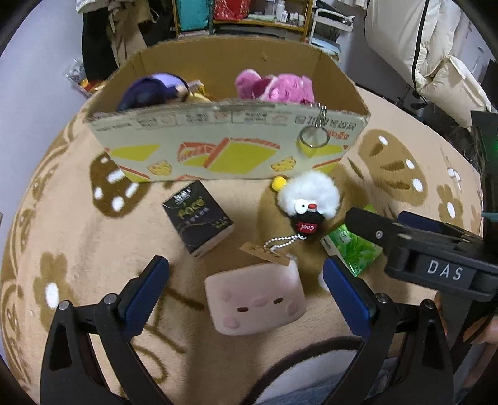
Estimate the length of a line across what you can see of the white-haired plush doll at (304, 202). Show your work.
Actual size ~ 6.9 cm
Edge pixels: (300, 239), (308, 171)
Size in the image = sqrt((308 - 300)**2 + (239 - 171)**2) = 68 px
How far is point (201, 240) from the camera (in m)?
0.16
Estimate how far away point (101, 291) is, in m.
0.15
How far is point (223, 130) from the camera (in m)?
0.14
